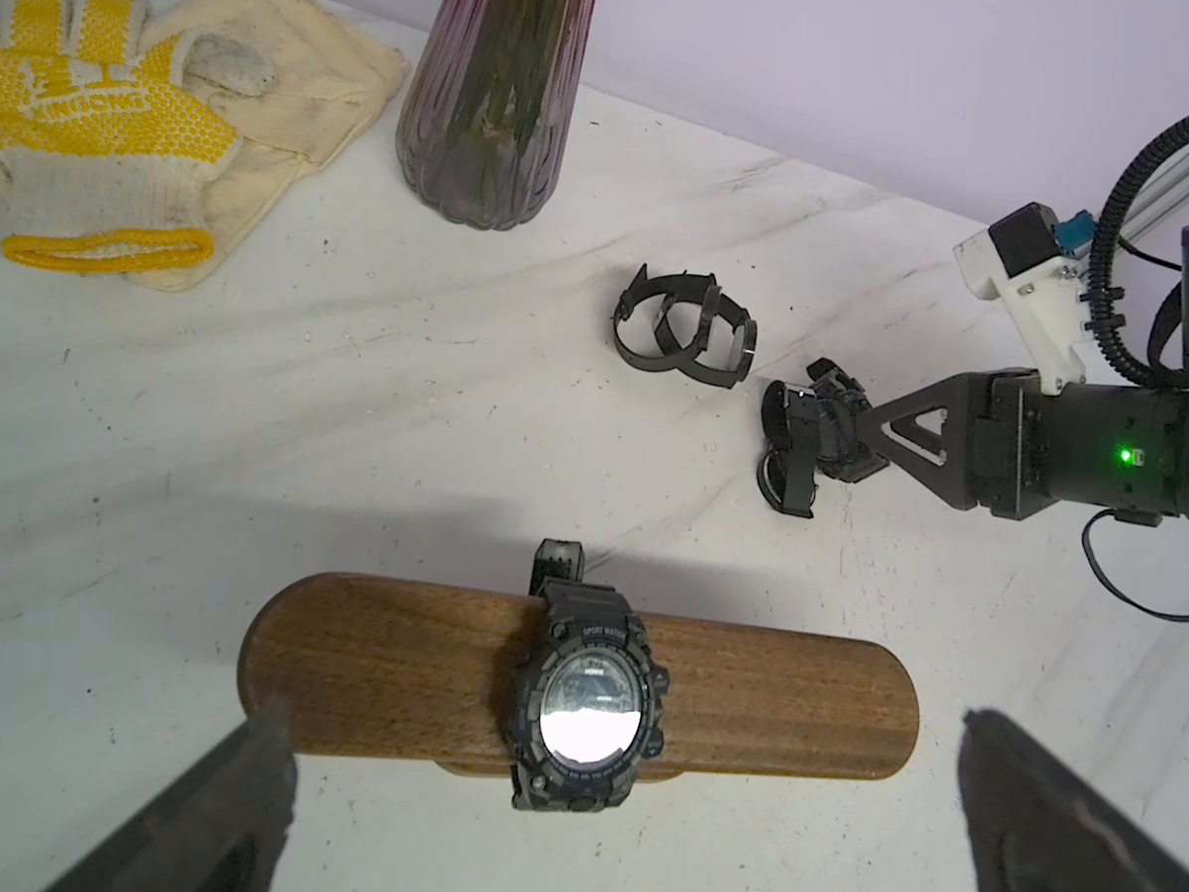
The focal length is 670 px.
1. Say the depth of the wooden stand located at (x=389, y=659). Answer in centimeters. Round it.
about 21 centimeters
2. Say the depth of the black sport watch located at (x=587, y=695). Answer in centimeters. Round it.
about 21 centimeters
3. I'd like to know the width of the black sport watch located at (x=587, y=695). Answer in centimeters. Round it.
about 5 centimeters
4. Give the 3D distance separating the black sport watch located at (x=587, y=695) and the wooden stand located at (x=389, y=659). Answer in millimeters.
about 62 millimeters
